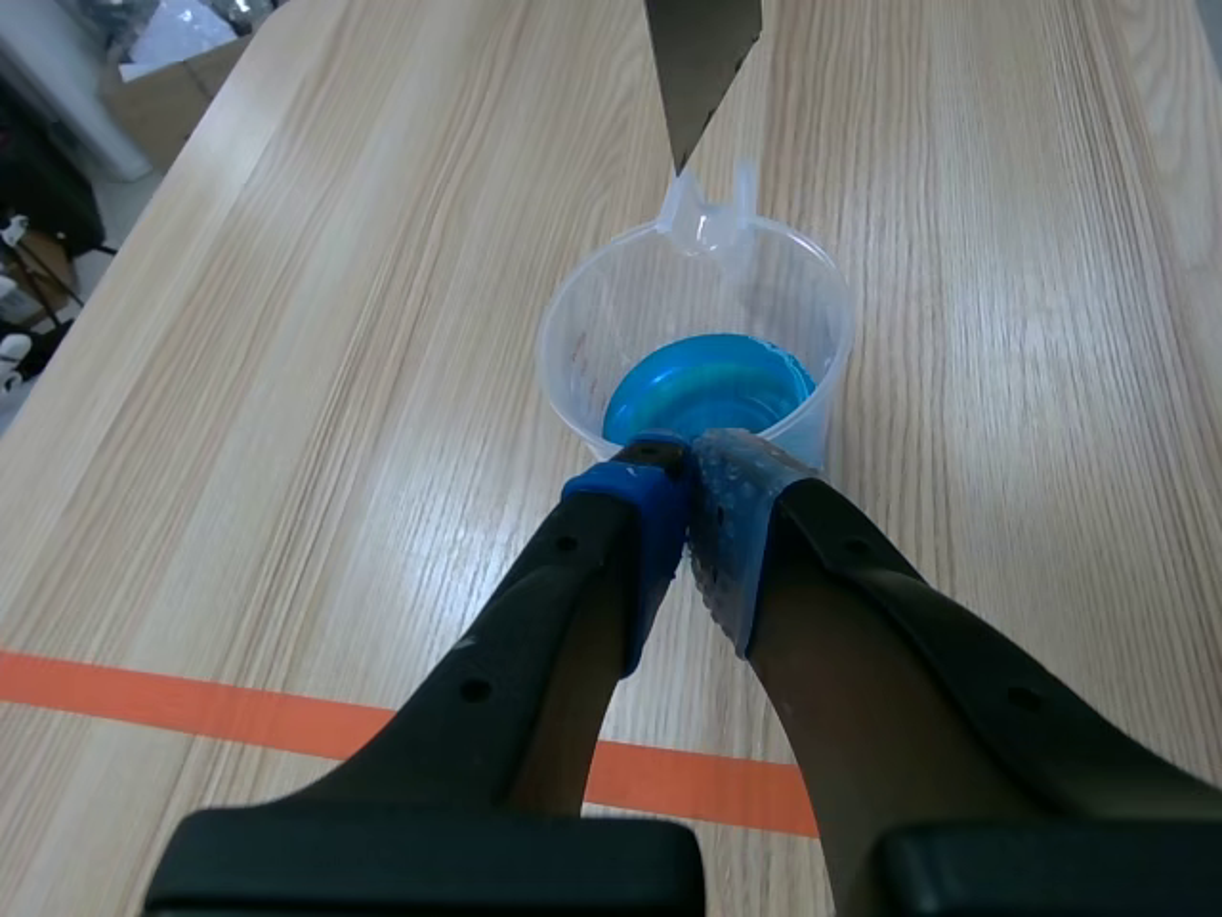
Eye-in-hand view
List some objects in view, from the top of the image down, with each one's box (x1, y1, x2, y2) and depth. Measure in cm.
- cardboard box: [99, 36, 250, 172], 195.9 cm
- clear plastic cup: [537, 164, 853, 468], 25.6 cm
- cardboard box: [0, 231, 76, 329], 169.3 cm
- blue round object: [603, 334, 815, 443], 28.3 cm
- orange tape strip: [0, 651, 817, 837], 24.2 cm

